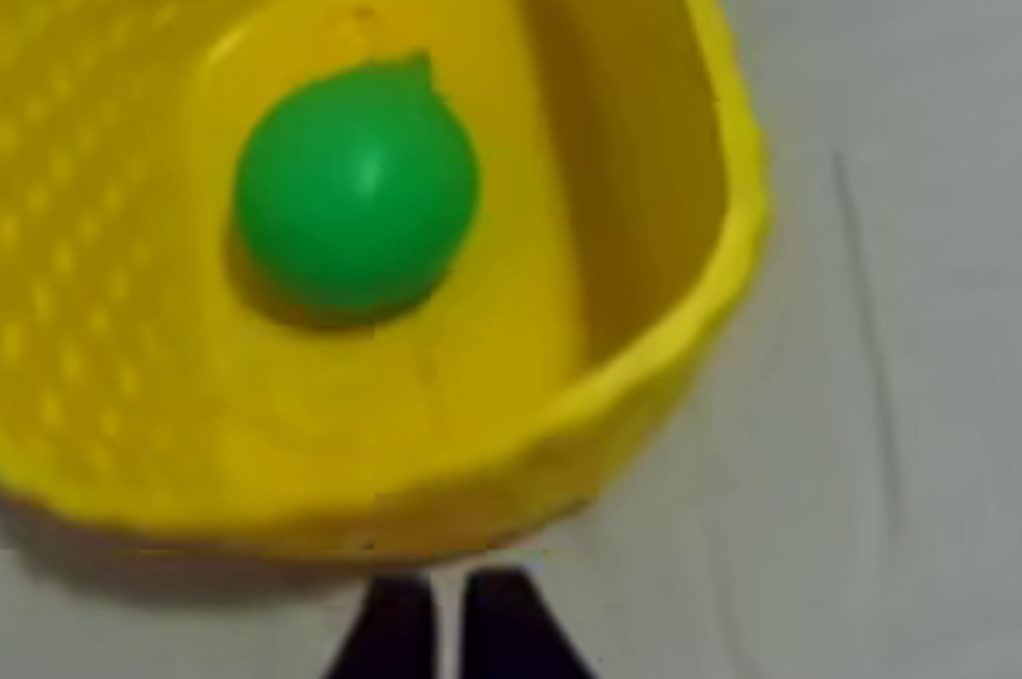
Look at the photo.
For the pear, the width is 2.9 inches.
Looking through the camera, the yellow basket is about 12.4 inches away.
